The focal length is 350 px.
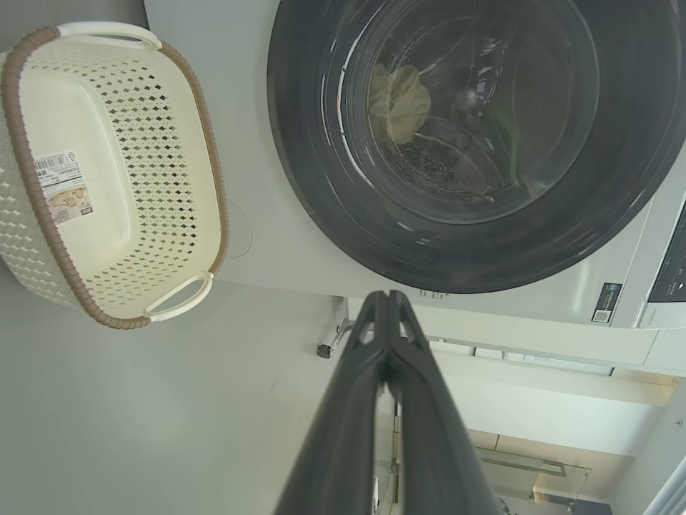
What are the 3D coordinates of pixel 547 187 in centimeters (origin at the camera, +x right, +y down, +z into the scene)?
(25.7, -8.7, 40.8)

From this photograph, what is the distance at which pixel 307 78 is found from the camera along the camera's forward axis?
0.42 meters

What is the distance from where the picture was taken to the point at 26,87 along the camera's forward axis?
373 mm

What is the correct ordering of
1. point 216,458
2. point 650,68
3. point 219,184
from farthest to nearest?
point 216,458 > point 219,184 > point 650,68

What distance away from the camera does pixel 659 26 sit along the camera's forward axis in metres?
0.30

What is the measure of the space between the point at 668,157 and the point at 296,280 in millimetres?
518

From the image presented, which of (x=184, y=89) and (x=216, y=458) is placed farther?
(x=216, y=458)

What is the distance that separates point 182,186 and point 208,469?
1.970 feet

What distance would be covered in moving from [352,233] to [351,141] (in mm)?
126

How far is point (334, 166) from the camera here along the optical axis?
454mm

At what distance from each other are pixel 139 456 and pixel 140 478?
0.04 m

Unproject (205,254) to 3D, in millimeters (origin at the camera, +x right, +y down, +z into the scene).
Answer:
(-185, -3, 497)

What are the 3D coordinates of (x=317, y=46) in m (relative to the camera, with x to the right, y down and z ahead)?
(-0.029, -0.247, 0.403)

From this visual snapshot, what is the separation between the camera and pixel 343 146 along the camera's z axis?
0.46 m

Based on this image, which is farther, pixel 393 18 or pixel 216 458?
pixel 216 458

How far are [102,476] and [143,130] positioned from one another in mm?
477

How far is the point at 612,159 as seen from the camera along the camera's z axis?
14.09 inches

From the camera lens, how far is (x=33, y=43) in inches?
10.53

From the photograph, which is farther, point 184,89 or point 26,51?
point 184,89

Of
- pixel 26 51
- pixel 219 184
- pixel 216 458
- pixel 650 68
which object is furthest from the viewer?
pixel 216 458

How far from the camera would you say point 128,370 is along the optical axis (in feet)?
1.79

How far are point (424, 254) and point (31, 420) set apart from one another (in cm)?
49.8

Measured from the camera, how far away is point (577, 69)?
14.06 inches
